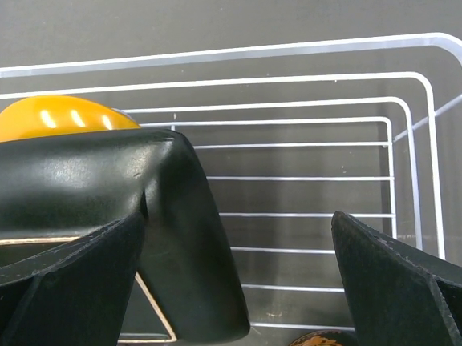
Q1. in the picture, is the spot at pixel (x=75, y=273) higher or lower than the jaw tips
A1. The spot at pixel (x=75, y=273) is lower in the picture.

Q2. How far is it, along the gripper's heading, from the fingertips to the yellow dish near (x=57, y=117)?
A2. For the fingertips to be even with the yellow dish near (x=57, y=117), the arm must advance 75 mm.

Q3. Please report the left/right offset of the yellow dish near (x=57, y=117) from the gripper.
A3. The lateral move that lines the hand up with the yellow dish near (x=57, y=117) is 115 mm to the left.

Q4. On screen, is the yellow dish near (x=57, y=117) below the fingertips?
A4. No.

